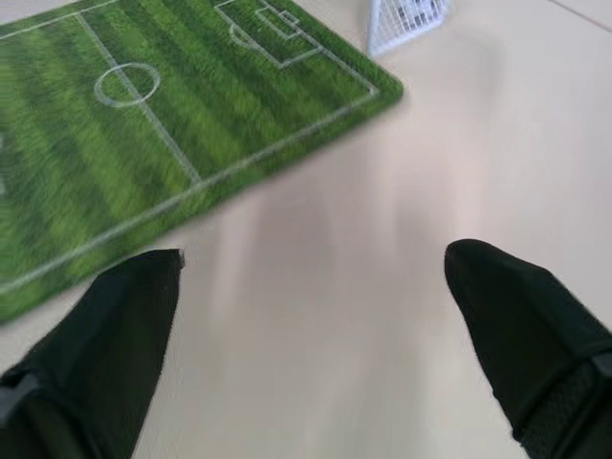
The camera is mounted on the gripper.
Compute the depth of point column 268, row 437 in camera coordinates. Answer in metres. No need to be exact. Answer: 0.12 m
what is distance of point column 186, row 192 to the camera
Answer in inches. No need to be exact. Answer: 7 in
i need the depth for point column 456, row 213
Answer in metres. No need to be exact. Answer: 0.16 m
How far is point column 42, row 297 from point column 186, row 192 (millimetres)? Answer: 71 mm
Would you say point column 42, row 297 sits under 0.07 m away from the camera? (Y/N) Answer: N
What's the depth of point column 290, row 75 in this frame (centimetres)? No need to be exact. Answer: 22 cm
